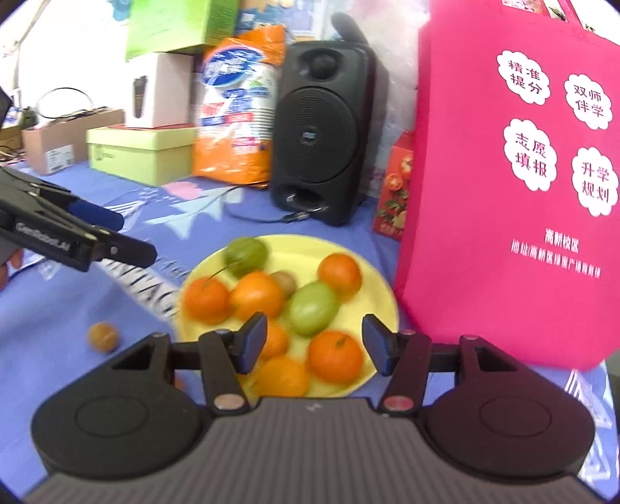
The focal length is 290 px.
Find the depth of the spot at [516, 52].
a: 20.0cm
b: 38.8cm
a
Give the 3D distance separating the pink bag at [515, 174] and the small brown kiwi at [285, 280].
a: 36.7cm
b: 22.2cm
b
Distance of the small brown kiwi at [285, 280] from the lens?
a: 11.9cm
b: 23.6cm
b
